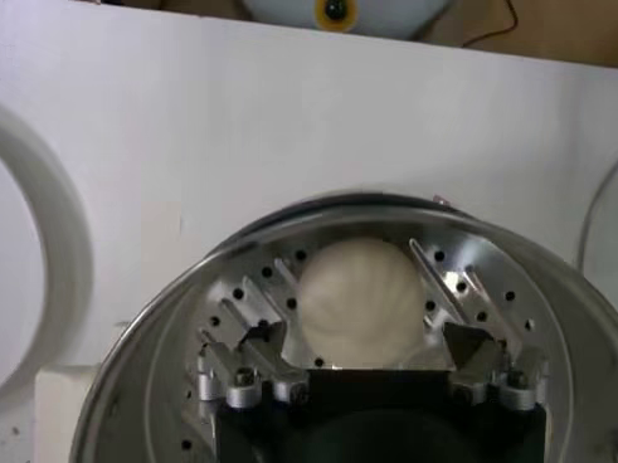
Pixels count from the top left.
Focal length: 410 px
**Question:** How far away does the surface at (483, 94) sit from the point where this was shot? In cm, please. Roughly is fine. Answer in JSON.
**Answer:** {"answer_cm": 38}

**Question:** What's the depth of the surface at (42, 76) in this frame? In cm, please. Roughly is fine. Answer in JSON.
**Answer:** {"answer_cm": 39}

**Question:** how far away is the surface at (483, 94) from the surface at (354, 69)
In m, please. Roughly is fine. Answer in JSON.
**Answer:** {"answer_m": 0.13}

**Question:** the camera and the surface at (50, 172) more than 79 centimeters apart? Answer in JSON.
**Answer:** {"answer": false}

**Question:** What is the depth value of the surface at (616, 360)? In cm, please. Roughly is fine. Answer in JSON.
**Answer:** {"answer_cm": 19}

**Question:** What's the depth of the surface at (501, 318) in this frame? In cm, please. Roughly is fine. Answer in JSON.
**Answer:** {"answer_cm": 26}

